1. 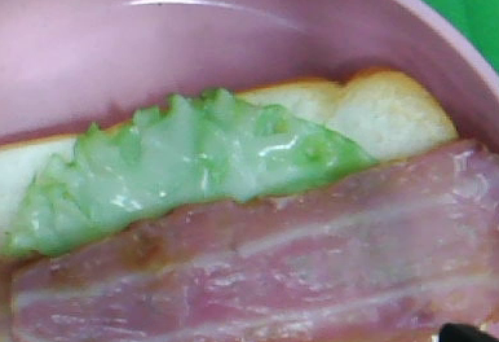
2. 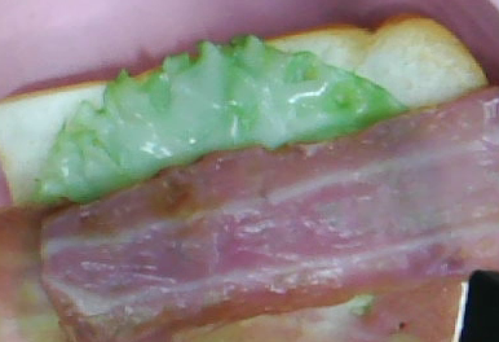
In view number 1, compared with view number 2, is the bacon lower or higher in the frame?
lower
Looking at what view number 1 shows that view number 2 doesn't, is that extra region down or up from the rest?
up
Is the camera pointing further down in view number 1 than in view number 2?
no
